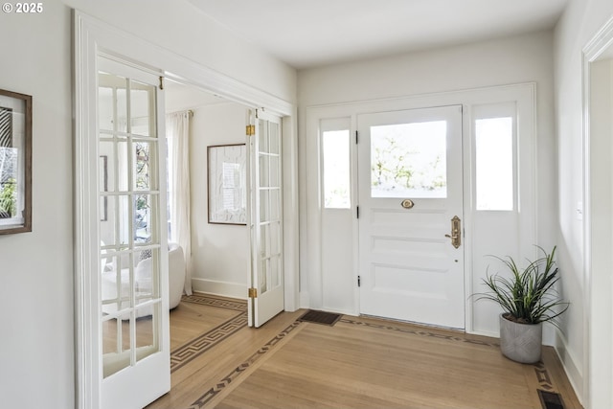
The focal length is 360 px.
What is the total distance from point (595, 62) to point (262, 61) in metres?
2.56

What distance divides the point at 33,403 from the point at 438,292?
3.15 metres

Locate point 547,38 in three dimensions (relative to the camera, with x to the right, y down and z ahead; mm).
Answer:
(2045, -1407, 3064)

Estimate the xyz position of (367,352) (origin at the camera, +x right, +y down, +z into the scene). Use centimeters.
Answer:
(51, 123, 300)

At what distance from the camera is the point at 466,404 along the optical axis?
7.38 feet

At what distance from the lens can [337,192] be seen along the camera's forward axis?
155 inches

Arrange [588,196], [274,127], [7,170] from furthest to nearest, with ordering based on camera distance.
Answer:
[274,127]
[588,196]
[7,170]

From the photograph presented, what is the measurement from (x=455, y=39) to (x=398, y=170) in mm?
1266

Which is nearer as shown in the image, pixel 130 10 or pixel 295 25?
pixel 130 10

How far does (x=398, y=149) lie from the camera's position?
11.9 ft

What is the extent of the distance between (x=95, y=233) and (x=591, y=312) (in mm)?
2847

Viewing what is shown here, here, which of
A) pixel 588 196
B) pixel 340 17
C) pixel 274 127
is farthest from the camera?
pixel 274 127

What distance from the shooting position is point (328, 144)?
13.0 ft

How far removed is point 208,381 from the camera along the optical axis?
2.57 metres

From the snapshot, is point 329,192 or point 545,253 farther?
point 329,192

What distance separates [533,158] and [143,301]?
326 cm

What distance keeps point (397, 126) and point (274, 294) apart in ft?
7.10

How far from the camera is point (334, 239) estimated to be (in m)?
3.98

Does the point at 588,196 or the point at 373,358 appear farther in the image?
the point at 373,358

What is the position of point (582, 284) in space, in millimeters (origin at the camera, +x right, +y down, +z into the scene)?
(1733, 498, 2264)

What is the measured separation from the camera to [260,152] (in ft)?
11.9

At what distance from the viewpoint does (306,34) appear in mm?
3133

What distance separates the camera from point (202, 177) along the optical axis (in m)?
4.75
